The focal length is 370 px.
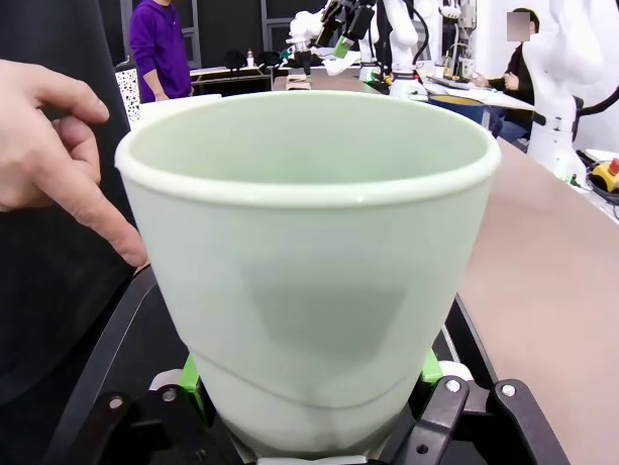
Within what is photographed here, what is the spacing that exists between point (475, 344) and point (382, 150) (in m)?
0.166

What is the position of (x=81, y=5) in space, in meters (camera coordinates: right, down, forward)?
(-0.227, -0.226, 0.262)

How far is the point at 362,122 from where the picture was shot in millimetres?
117

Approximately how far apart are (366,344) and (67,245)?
11.97 inches

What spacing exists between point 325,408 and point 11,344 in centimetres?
28.5

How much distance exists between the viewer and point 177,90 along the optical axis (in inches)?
77.54

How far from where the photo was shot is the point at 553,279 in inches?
11.07

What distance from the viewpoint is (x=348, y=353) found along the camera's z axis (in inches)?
2.64

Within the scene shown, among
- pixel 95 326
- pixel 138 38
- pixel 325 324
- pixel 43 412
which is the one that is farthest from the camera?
pixel 138 38

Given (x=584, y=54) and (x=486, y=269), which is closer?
(x=486, y=269)

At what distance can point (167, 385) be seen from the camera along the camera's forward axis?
0.332 feet

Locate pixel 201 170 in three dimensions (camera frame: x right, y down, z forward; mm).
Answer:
(-33, -19, 107)

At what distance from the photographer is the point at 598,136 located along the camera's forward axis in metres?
2.334

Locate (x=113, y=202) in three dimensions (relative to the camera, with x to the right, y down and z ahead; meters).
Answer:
(-0.198, -0.030, 0.333)

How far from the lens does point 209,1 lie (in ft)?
12.423

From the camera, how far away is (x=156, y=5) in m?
1.745

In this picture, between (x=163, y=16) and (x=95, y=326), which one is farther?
(x=163, y=16)

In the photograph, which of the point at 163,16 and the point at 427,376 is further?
the point at 163,16

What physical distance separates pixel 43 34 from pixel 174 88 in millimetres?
1942

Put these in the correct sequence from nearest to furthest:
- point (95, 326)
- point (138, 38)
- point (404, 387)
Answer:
point (404, 387) → point (95, 326) → point (138, 38)

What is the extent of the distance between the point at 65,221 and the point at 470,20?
4822 mm

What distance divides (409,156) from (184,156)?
68 millimetres

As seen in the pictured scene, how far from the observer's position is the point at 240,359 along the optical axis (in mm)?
70
